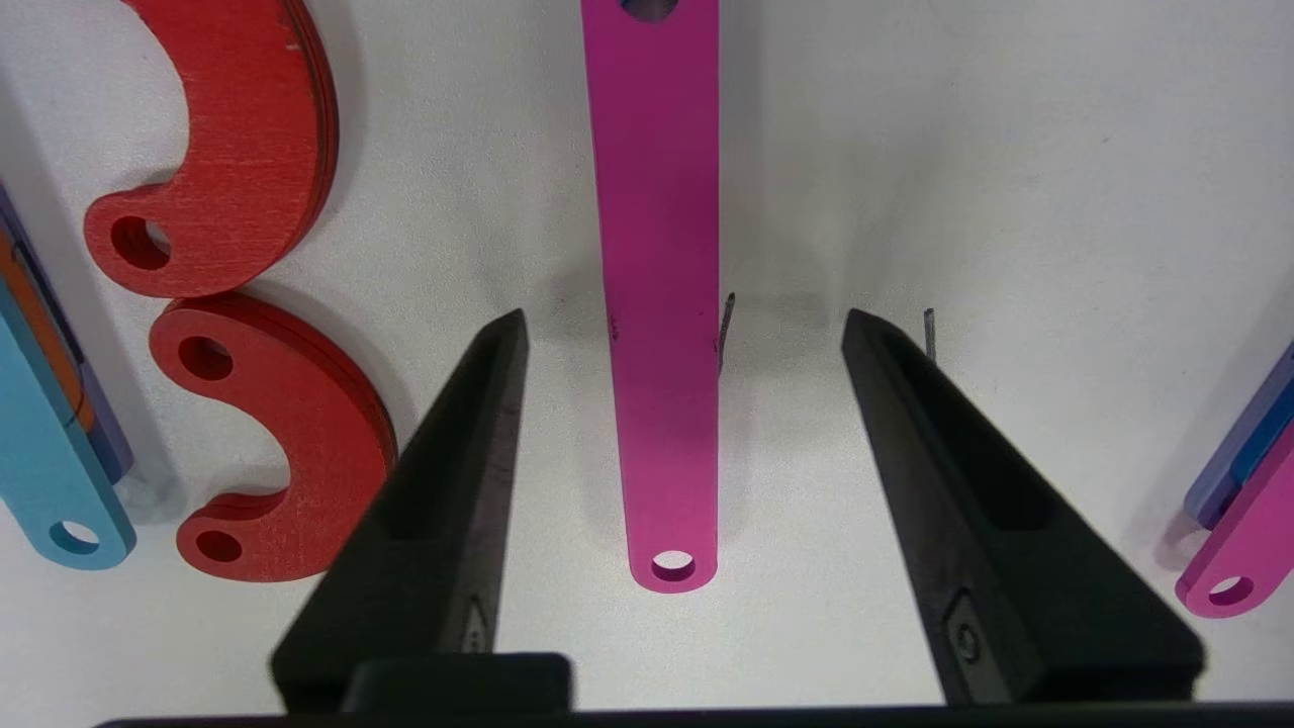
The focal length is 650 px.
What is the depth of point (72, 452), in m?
0.128
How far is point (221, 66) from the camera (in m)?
0.098
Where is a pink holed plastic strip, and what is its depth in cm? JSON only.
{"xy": [649, 59], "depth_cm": 9.6}
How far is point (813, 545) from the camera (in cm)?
15.7
